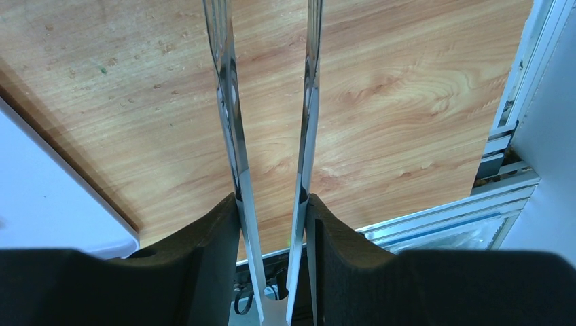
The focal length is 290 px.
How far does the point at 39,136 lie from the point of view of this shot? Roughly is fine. Approx. 19 centimetres.
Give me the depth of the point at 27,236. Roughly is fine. Approx. 28 centimetres.
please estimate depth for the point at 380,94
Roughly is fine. Approx. 22 centimetres.
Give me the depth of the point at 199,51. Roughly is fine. Approx. 18 centimetres.
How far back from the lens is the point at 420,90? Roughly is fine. Approx. 22 centimetres.
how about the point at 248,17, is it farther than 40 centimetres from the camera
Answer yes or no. No.
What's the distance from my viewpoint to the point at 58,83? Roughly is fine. Approx. 18 centimetres.
